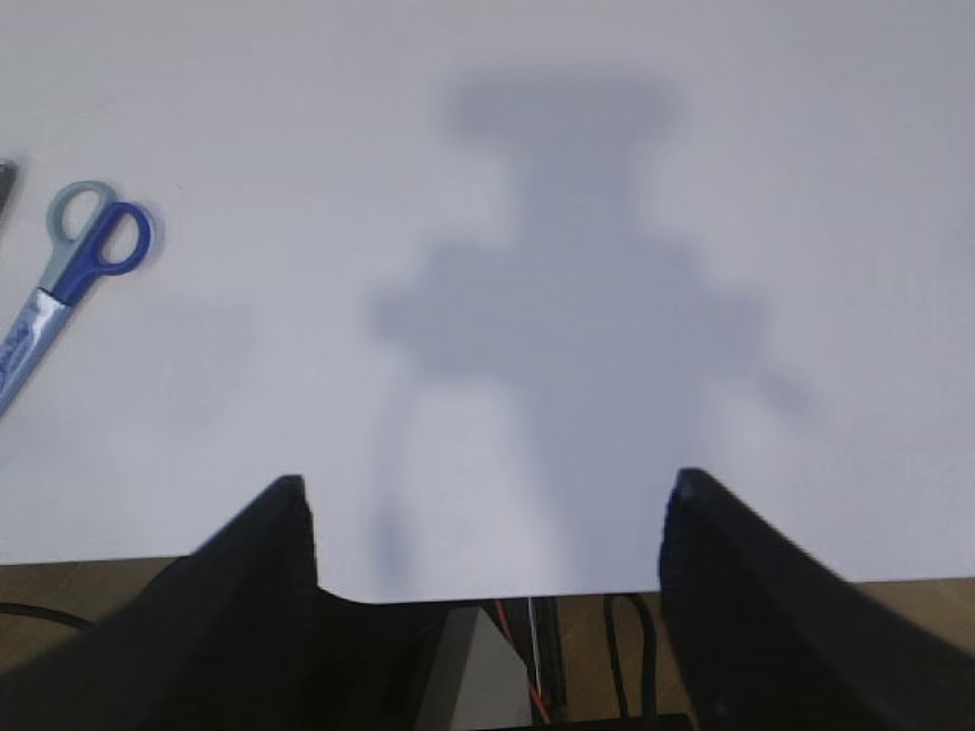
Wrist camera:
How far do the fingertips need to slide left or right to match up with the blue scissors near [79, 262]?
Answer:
Just about 18.0 cm left.
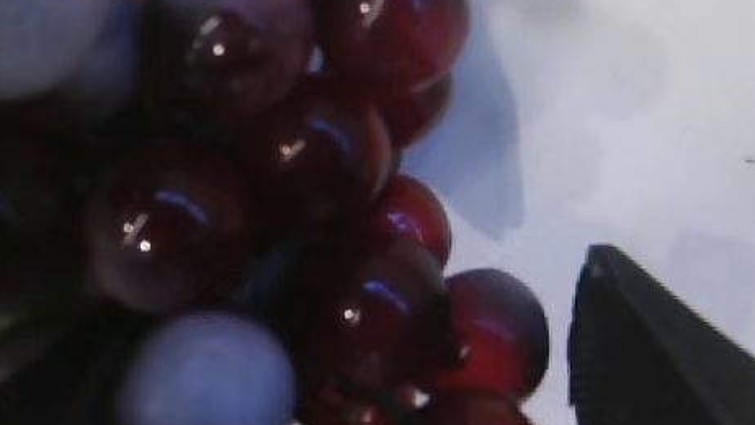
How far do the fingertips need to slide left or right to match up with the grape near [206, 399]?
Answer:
Just about 1.7 cm left.
